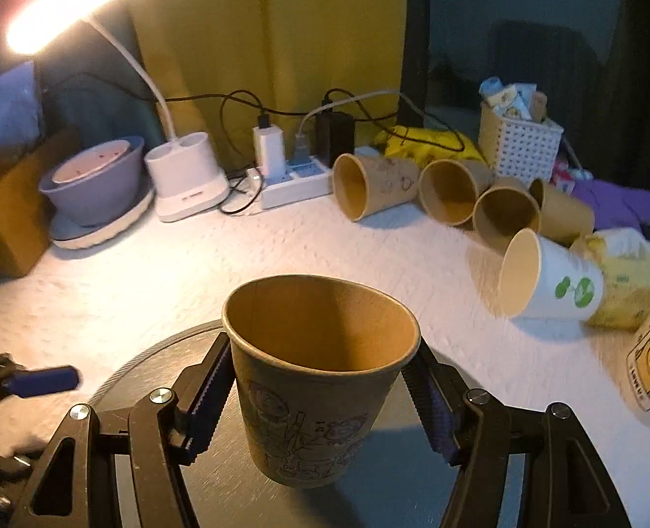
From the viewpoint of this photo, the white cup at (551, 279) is 17.2 centimeters away.
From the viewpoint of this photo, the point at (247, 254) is 28.9 centimeters away.
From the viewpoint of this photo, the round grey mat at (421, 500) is 12.3 centimeters away.
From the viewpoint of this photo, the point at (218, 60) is 29.1 centimeters away.
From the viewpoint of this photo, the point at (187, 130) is 34.4 centimeters away.
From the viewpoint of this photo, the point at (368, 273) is 26.5 centimeters away.
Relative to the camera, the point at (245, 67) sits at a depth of 30.9 centimeters.
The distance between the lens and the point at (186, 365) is 19.4 centimeters.
